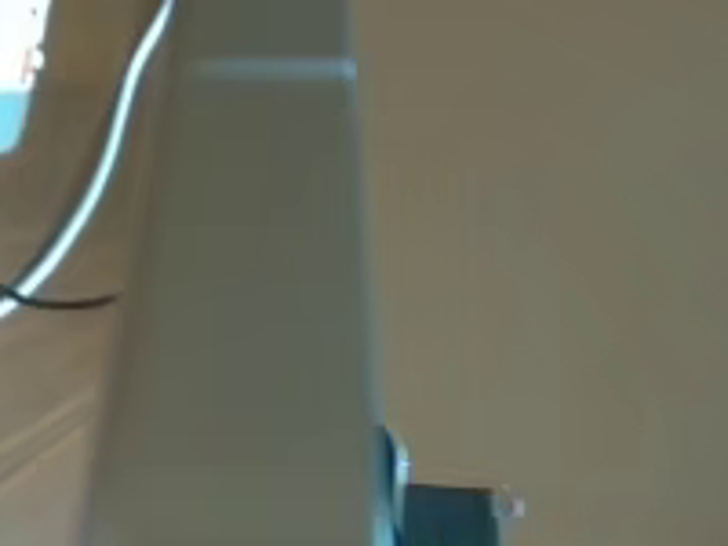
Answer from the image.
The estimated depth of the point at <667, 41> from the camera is 85.3 centimetres.
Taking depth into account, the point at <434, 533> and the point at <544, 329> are 70.2 centimetres apart.
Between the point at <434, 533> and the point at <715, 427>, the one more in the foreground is the point at <434, 533>.
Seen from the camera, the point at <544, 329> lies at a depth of 90.8 centimetres.
